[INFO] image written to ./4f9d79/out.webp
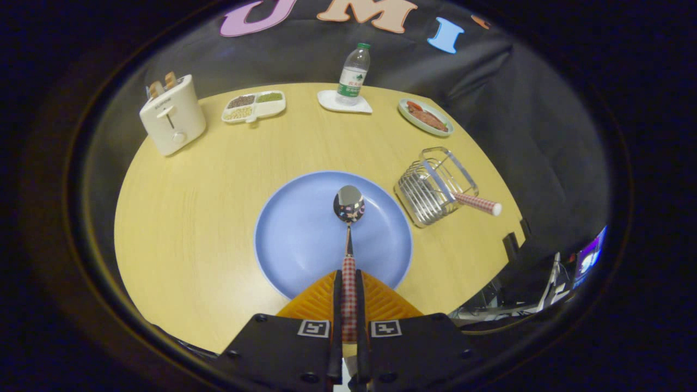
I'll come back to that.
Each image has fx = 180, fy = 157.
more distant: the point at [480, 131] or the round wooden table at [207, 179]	the point at [480, 131]
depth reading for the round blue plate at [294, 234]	0.225 m
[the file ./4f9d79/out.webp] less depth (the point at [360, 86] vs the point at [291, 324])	the point at [291, 324]
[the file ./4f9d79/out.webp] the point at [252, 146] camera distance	0.288 m
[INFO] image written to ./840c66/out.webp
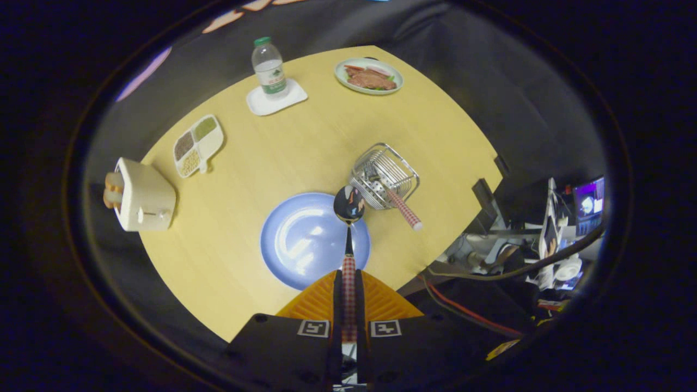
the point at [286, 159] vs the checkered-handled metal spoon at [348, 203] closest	the checkered-handled metal spoon at [348, 203]
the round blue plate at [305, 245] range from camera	0.327 m
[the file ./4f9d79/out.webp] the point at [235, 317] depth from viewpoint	0.148 m
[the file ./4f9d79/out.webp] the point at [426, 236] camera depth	0.276 m
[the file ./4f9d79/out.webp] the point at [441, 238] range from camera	0.282 m
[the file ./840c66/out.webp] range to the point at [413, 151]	0.388 m
